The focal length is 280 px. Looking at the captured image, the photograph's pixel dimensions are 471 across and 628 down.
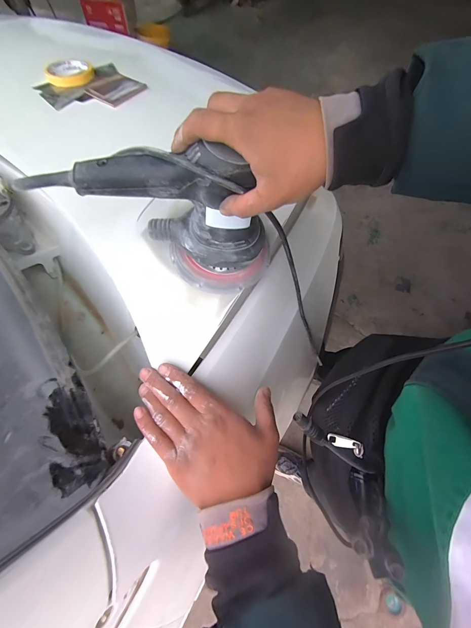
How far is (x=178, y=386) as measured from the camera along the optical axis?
0.320 meters

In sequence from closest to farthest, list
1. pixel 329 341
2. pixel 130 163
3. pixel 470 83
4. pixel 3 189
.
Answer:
pixel 470 83 < pixel 130 163 < pixel 3 189 < pixel 329 341

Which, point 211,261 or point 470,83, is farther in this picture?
point 211,261

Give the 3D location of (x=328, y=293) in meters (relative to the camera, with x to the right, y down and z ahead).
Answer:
(0.206, -0.044, 0.626)

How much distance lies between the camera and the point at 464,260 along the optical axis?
1.801 metres

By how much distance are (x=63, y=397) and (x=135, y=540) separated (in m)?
0.158

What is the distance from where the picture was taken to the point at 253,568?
21.9 centimetres

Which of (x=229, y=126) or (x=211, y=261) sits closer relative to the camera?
(x=229, y=126)

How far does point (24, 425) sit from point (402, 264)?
2128mm

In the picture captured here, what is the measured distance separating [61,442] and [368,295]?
5.077ft

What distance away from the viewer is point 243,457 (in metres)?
0.272

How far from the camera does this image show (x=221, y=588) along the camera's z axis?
21.8 centimetres

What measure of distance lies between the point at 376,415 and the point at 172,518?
0.236 meters

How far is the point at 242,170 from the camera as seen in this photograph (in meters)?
0.262

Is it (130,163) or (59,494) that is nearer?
(59,494)

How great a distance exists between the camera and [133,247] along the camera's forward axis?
407 millimetres

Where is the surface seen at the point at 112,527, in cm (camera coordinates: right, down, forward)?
(-10.7, 18.6, 24.8)

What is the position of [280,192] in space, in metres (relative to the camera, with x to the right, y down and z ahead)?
(0.040, -0.108, 0.251)

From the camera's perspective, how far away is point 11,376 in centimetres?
29.6

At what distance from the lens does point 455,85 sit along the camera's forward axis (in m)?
0.195

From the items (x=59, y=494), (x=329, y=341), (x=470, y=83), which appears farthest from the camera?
(x=329, y=341)

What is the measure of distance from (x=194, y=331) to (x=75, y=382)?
0.148 meters

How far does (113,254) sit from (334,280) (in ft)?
1.508
